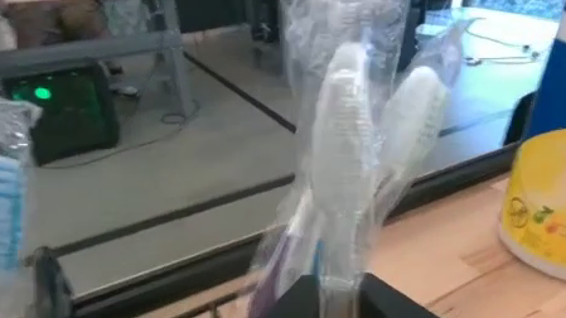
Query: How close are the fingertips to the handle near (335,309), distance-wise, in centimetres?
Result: roughly 1.2 centimetres
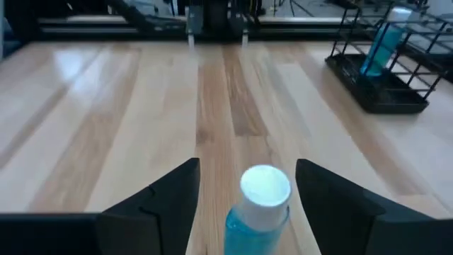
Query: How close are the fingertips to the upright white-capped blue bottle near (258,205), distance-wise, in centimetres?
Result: roughly 2.1 centimetres
